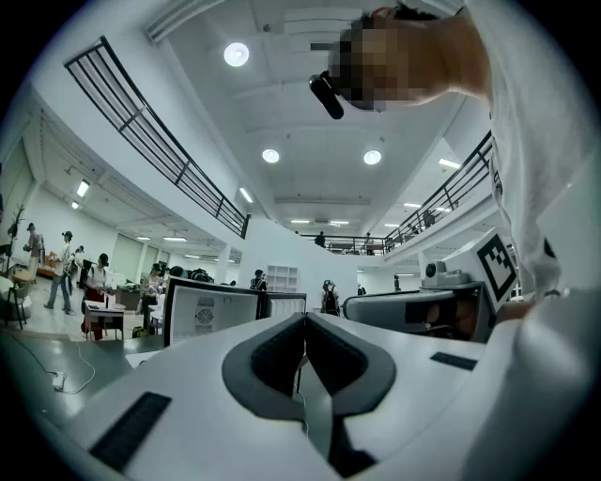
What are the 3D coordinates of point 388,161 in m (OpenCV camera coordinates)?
(2.572, -2.481, 3.555)

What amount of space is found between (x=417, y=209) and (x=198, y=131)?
6320 mm

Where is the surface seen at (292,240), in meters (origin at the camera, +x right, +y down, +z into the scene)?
(-0.357, -0.099, 4.737)

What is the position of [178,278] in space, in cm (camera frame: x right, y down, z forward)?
(-46.2, 13.3, 42.0)

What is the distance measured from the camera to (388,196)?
5.036 m

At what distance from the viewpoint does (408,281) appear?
5299 millimetres

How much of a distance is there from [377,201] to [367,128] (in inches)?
122.38

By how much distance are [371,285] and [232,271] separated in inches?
211.98

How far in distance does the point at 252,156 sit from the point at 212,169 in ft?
4.546

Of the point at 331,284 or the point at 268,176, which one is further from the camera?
the point at 268,176

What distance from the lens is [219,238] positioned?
3.524m

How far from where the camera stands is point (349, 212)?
6.172 metres

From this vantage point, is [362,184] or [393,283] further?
[393,283]

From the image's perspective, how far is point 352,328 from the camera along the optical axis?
0.077 m

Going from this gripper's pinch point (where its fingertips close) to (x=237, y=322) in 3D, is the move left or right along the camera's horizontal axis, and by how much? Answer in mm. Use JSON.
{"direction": "left", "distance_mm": 376}

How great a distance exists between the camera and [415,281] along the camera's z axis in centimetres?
524.8

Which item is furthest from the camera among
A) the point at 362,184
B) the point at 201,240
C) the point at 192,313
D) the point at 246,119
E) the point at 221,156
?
the point at 362,184

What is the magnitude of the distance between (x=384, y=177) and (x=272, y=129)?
374.3 cm

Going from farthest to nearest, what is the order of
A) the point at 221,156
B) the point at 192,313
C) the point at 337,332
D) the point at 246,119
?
the point at 221,156 → the point at 246,119 → the point at 192,313 → the point at 337,332

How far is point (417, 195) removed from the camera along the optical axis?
4349 mm

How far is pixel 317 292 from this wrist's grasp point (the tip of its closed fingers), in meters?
4.264

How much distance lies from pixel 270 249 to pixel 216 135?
12.087 feet

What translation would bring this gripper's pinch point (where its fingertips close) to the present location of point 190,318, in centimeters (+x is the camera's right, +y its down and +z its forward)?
(-57.7, 33.0, 44.1)

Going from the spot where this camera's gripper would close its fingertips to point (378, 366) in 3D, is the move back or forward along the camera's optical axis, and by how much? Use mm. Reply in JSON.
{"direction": "back", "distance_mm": 68}

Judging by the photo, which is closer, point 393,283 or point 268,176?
point 268,176

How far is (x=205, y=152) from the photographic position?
2771mm

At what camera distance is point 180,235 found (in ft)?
11.410
